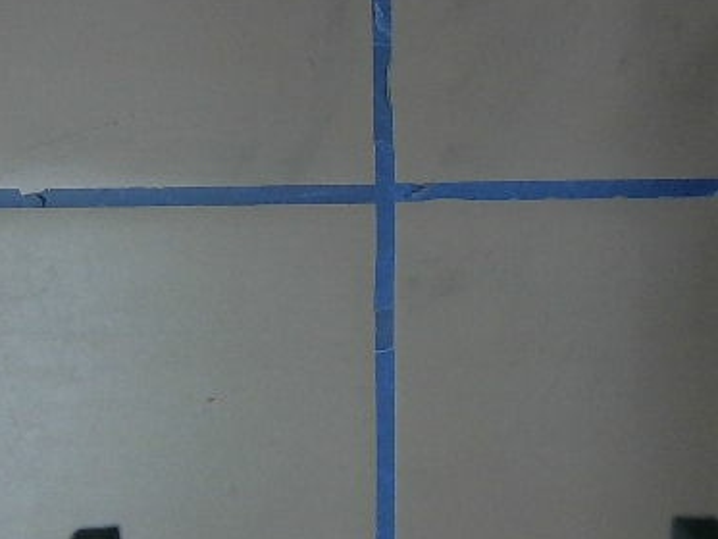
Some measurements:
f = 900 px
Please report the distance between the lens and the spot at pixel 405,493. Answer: 49.7 centimetres
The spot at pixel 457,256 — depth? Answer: 47.7 centimetres
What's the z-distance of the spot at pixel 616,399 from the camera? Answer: 49.4 centimetres
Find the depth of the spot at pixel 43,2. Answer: 44.5 centimetres
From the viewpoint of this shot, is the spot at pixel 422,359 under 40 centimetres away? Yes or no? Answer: No
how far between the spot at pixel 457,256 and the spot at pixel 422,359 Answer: 5.8 centimetres
